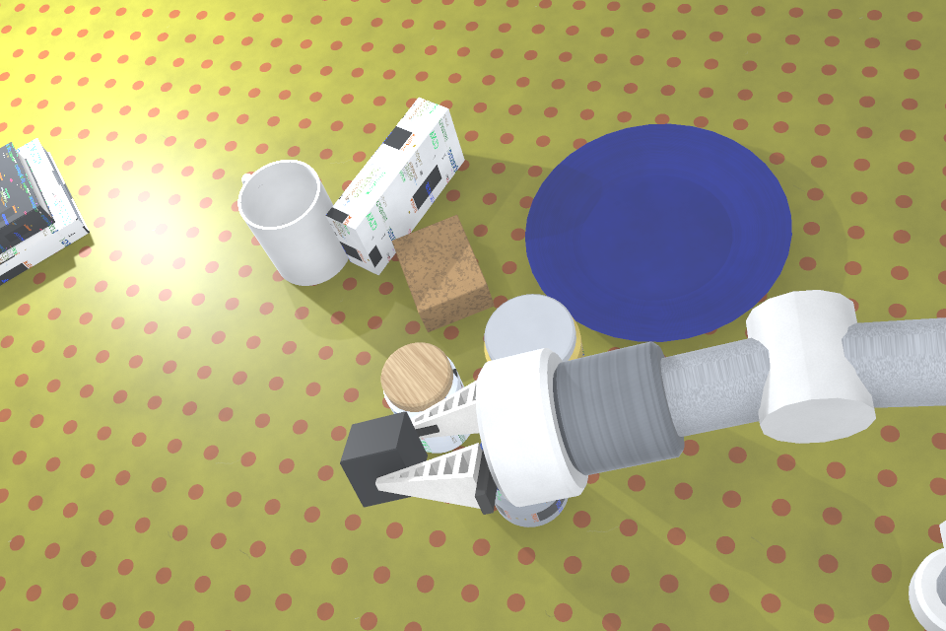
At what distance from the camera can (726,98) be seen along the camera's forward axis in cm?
111.0

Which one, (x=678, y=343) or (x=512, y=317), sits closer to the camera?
(x=512, y=317)

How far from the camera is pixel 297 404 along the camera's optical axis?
102.0cm

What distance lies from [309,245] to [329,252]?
0.033 m

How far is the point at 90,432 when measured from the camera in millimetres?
1051

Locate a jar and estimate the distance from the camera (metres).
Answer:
(421, 386), 0.879 metres

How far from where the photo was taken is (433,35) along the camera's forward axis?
4.081 feet

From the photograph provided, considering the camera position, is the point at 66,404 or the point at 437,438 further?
the point at 66,404

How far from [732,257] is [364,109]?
1.567 ft

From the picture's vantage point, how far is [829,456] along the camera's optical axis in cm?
89.1

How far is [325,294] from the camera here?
108.1 centimetres

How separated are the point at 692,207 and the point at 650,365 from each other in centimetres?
57.4

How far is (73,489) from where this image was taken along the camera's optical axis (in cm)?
102.0

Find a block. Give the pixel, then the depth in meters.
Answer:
(380, 455), 0.544 meters

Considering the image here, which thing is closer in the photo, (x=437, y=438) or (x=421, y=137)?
(x=437, y=438)

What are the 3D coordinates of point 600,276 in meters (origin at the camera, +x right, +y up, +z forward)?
(0.130, 0.040, 1.022)

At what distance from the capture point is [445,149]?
1.090 m

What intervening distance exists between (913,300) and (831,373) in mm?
539

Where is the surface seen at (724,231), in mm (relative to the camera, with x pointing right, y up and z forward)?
(256, 86, 1021)
